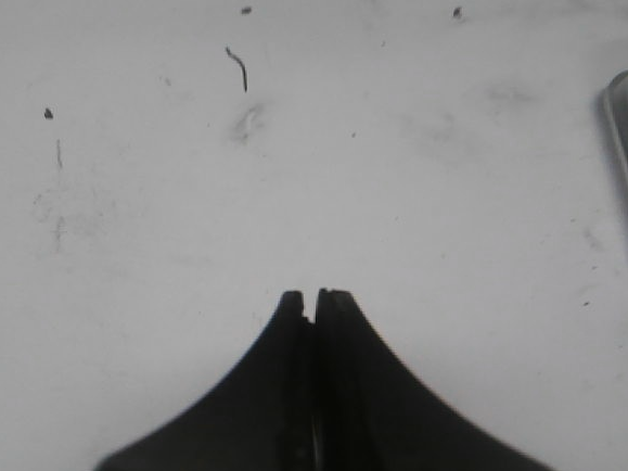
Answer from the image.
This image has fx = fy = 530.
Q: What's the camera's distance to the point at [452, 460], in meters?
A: 0.062 meters
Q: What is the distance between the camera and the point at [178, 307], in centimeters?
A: 31.2 centimeters
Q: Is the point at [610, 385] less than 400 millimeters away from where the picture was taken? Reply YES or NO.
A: YES
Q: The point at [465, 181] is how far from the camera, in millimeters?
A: 334 millimeters
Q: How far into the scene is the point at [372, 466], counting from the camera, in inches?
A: 2.5 inches
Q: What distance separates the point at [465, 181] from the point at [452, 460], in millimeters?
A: 290 millimeters
